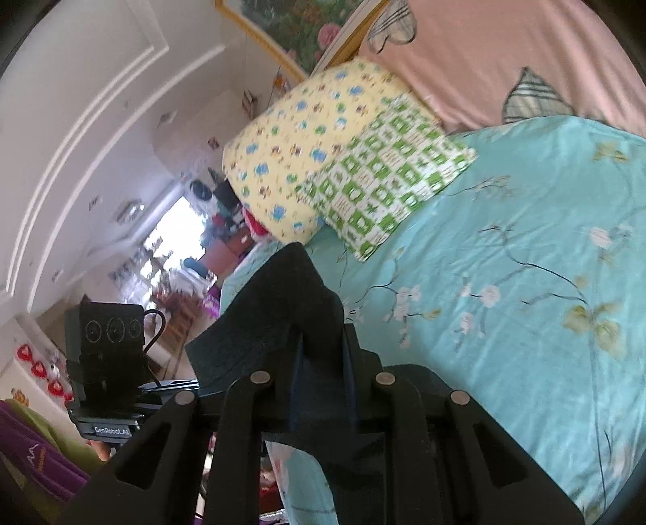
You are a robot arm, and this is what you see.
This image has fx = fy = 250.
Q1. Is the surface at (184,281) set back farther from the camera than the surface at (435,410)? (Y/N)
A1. Y.

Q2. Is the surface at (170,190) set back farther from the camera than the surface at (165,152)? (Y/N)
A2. Y.

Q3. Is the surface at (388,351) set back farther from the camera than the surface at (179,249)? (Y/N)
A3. N.

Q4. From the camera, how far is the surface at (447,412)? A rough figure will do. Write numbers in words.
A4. Six centimetres.

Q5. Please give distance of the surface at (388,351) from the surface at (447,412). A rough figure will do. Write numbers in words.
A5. Twenty-four centimetres.

